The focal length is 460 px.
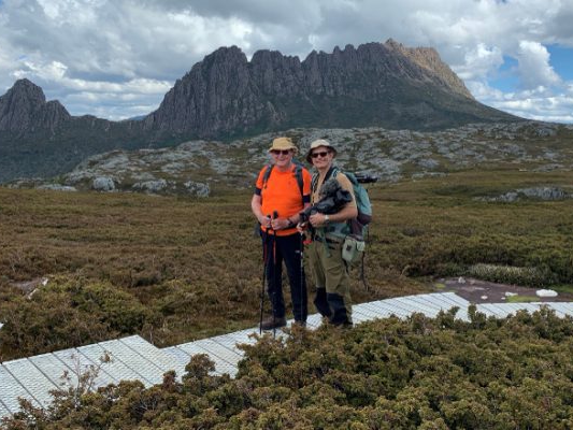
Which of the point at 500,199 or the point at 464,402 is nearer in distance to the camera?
the point at 464,402

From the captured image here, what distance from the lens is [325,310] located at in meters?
9.69

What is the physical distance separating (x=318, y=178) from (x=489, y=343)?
4.26 metres

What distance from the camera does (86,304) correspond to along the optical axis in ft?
35.4

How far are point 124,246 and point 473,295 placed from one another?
14.1 meters

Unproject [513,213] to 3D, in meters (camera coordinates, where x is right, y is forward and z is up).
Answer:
(16.57, 33.95, 0.11)

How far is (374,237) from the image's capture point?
2314cm

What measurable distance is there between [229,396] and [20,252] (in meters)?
13.7

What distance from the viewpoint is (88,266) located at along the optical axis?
15757mm

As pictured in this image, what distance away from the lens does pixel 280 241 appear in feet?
30.7

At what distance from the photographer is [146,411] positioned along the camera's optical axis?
6.16 m

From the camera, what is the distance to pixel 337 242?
8655mm

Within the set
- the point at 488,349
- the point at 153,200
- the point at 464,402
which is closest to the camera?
the point at 464,402

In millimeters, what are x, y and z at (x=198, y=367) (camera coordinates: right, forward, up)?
(-1314, 6931, -2268)

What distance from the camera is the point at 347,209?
329 inches

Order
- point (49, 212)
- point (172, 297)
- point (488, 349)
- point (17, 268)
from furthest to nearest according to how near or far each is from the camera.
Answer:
point (49, 212), point (17, 268), point (172, 297), point (488, 349)

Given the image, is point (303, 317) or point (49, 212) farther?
point (49, 212)

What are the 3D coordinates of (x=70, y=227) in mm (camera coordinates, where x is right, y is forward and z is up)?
(-12643, 27217, -726)

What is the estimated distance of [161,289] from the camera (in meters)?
13.9

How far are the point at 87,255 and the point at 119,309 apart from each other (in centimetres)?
780

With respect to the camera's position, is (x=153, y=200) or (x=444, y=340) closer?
(x=444, y=340)

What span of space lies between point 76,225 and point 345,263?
23.5 meters

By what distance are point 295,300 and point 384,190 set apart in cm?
5968
